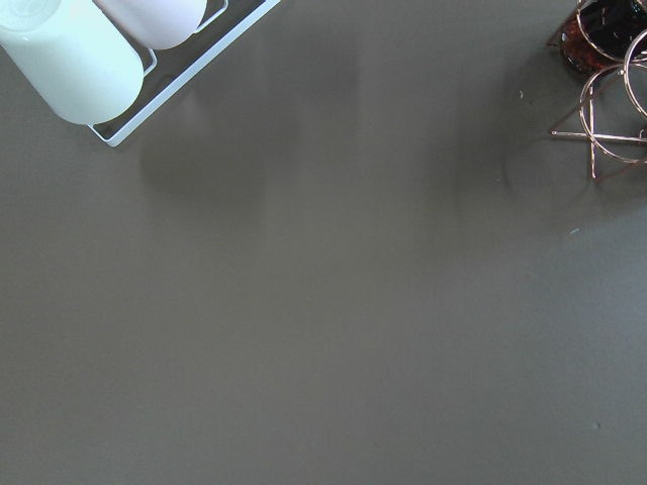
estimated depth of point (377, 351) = 41.1 cm
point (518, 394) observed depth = 40.5 cm
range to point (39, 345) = 40.9 cm
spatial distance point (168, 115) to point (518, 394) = 40.4 cm
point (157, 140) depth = 43.9 cm
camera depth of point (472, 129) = 44.3 cm
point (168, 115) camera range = 44.3 cm
